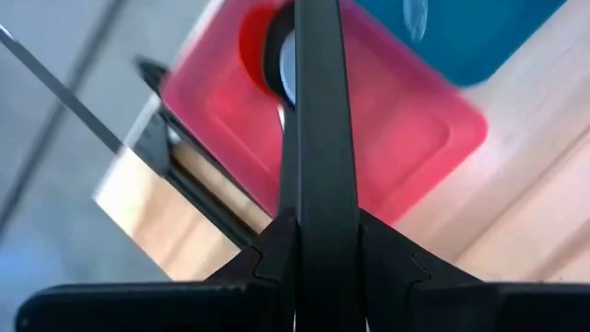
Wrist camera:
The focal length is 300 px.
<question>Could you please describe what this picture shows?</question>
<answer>A black gripper is seen up close above a pale wooden surface with a pink tray holding red and black rounded items, and part of a blue tray with something clear in it.</answer>
<question>the point @ (x=273, y=57) vs the surface at (x=22, y=227), which is further away</question>
<answer>the surface at (x=22, y=227)</answer>
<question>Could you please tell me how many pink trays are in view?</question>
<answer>There is one pink tray in view.</answer>
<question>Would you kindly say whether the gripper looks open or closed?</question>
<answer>The gripper looks closed.</answer>
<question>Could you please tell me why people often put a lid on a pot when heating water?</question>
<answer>A lid keeps the heat in, so the water boils sooner.</answer>
<question>distance camera the surface at (x=128, y=98)
Give it in millimeters.</question>
<answer>1412 millimetres</answer>
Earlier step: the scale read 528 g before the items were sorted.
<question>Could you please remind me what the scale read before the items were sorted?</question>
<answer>It read 528 g.</answer>
